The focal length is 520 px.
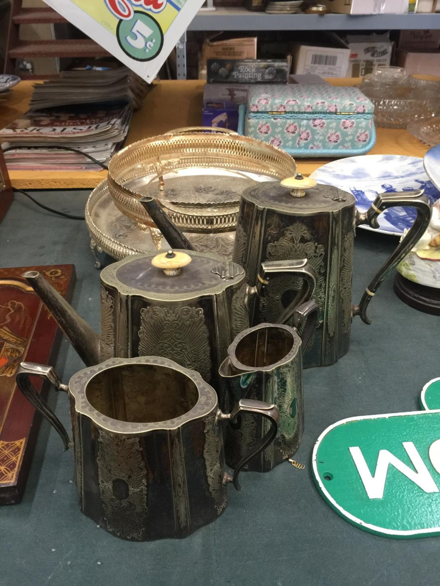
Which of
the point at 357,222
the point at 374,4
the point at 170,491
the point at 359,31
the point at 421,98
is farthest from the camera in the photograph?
the point at 359,31

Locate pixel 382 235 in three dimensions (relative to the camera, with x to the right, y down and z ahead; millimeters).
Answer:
(316, -112, 1010)

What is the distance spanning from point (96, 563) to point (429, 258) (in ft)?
1.94

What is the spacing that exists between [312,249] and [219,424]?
0.25m

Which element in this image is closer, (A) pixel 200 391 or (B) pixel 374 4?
(A) pixel 200 391

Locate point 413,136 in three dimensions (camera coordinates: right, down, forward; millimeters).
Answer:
(523, -425, 1407)

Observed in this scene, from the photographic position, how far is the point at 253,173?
3.28 feet

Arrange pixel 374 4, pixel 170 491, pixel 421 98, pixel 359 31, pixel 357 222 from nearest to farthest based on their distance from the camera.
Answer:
1. pixel 170 491
2. pixel 357 222
3. pixel 374 4
4. pixel 421 98
5. pixel 359 31

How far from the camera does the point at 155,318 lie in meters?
0.49

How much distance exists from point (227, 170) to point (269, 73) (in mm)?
484

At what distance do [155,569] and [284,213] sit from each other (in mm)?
378

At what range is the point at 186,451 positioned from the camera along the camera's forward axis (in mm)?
423

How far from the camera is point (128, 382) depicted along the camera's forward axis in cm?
48

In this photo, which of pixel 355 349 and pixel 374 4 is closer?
pixel 355 349

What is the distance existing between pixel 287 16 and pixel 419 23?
295 mm

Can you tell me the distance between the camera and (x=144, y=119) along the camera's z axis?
1.49 meters

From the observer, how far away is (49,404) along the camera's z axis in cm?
64

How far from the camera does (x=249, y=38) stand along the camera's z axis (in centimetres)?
149

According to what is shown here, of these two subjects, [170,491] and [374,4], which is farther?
[374,4]

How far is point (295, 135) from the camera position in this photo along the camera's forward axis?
46.9 inches

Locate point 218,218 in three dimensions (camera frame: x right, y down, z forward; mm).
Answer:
(-2, -103, 717)

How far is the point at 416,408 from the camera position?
2.06 ft

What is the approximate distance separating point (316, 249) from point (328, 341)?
136mm
